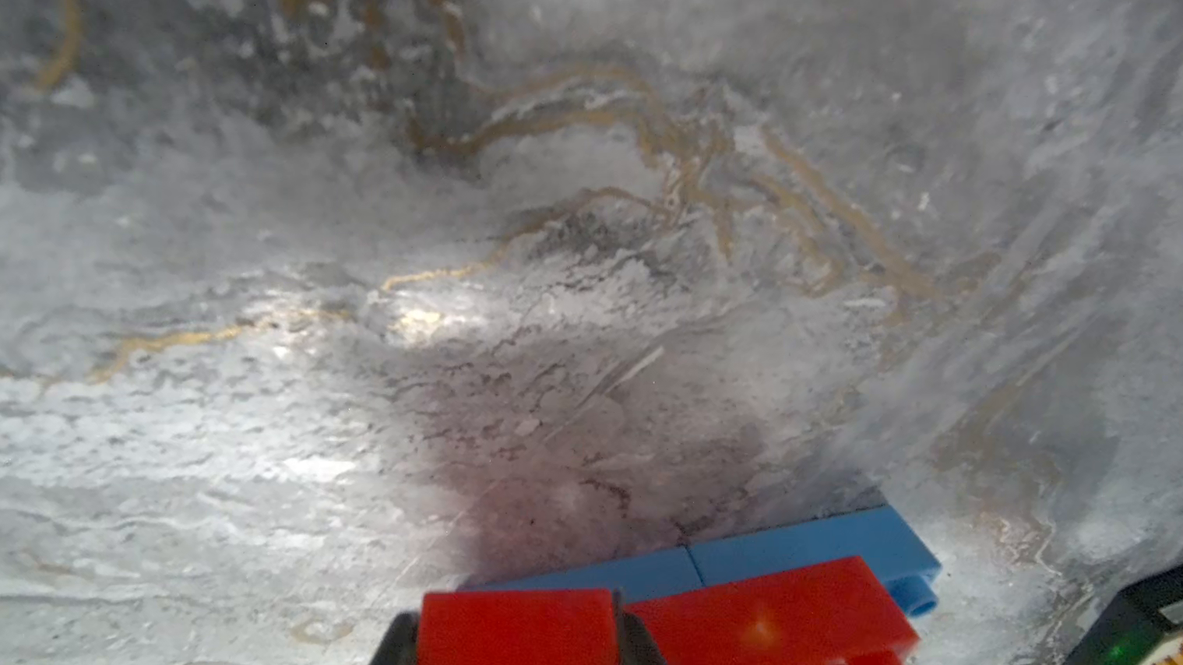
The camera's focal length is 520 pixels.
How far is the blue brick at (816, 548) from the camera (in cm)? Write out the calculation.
Actual span ≈ 5.3 cm
Edges: (736, 536), (940, 567)
Span in the image = √((940 − 736)² + (567 − 536)²) = 206 px
Distance from the camera = focal length × actual span ÷ span in the image = 520 × 5.3 ÷ 206 = 13.4 cm
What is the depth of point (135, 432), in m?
0.09
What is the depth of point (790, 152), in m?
0.08
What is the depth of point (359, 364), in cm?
9.0
